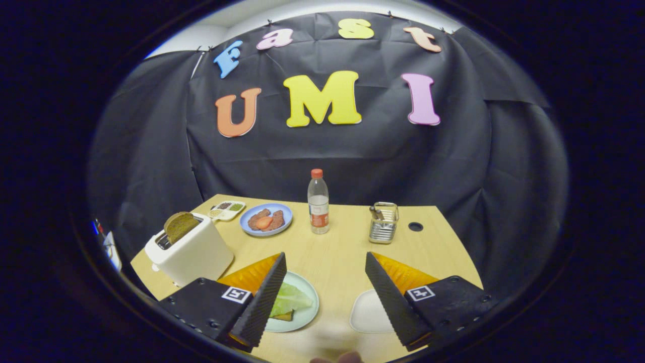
Query: What's the camera's distance to the spot at pixel (310, 136)? [cm]
Result: Approximately 73 centimeters.
Query: What's the camera depth reading for the tabletop seen at (332, 252)? [cm]
Result: The tabletop seen at (332, 252) sits about 43 centimeters away.
Query: Looking at this photo, what's the depth of the spot at pixel (219, 84)? [cm]
Result: 64 centimeters from the camera.
Query: depth from camera for the spot at pixel (252, 176)
[cm]
Result: 84 centimeters from the camera.
Query: distance from camera to the spot at pixel (345, 185)? [cm]
Result: Depth: 79 centimeters.
Query: How much is the distance from the spot at pixel (318, 298) to the tabletop seen at (332, 252)? [cm]
Result: Around 17 centimeters, point to point.
